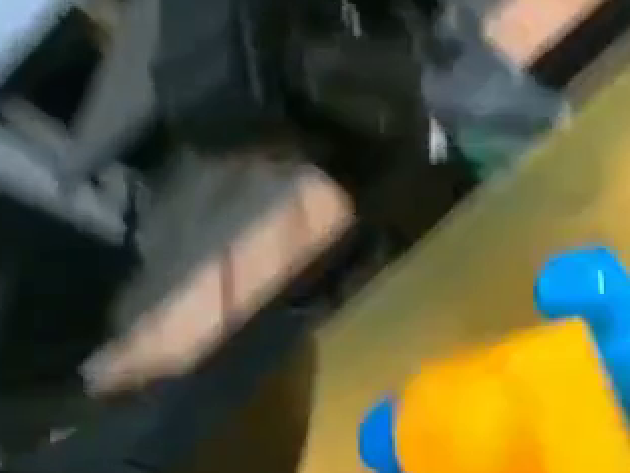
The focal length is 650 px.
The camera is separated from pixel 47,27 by 251.7 centimetres.
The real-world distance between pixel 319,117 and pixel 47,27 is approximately 253.6 centimetres.
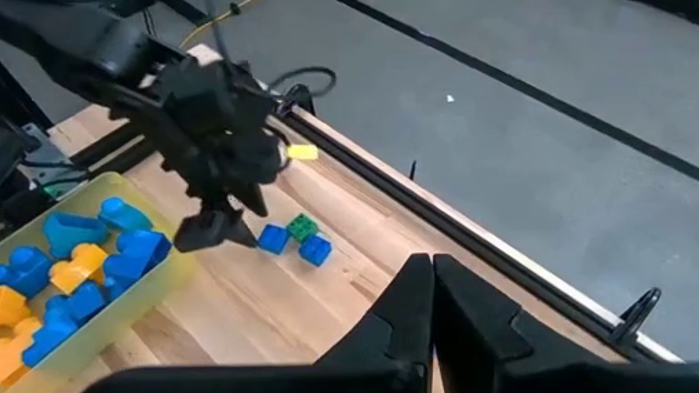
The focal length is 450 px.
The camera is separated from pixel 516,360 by 5.7 centimetres.
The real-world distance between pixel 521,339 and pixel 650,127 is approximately 228.3 centimetres.
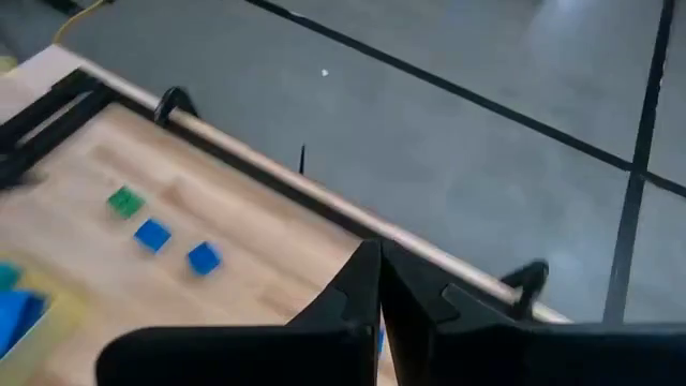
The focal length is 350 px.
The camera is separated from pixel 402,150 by 169.8 centimetres.
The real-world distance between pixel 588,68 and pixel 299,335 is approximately 265.8 centimetres.
